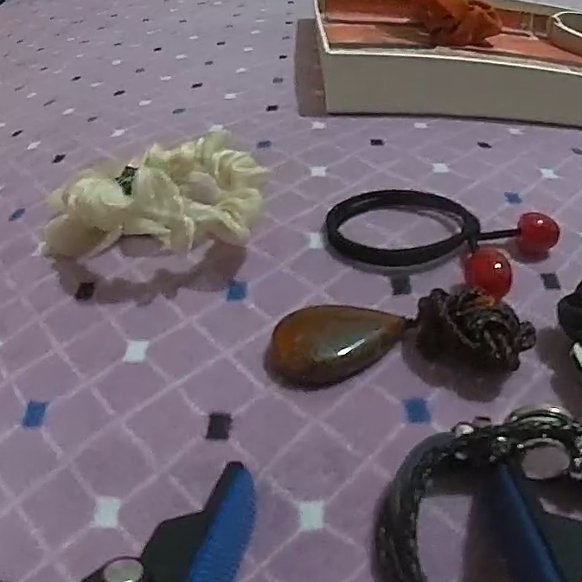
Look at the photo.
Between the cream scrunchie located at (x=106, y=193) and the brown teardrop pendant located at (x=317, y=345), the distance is 7.8 cm.
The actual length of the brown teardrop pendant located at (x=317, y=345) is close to 3.4 cm.
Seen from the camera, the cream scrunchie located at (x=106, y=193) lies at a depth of 14.1 cm.
